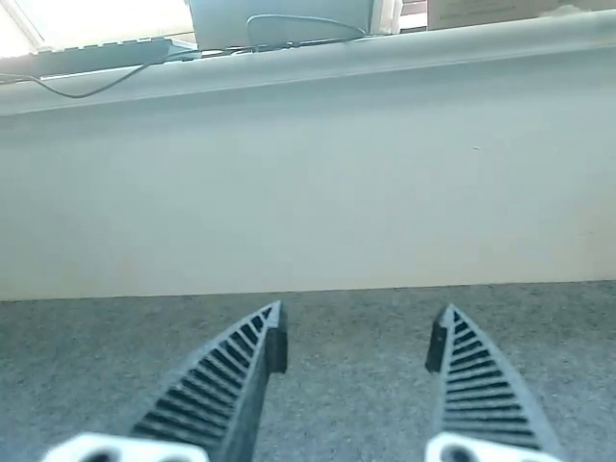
**Question:** Which of point (579, 79) and point (212, 275) is at the front, depth-wise?
**Answer:** Of point (579, 79) and point (212, 275), nearest the camera position is point (579, 79).

**Question:** What distance is point (505, 212) from the camera at?
**Answer:** The camera depth at point (505, 212) is 18.5 inches.

**Question:** From the viewpoint of this shot, is point (577, 41) under 8 inches away? Yes or no?
**Answer:** no

**Question:** How far back from the lens is point (505, 226)?
**Answer:** The photo places point (505, 226) at a depth of 18.7 inches.

**Question:** What distance is there between point (42, 338) and point (505, 212)?
**Answer:** The segment joining point (42, 338) and point (505, 212) has a length of 21.3 inches.

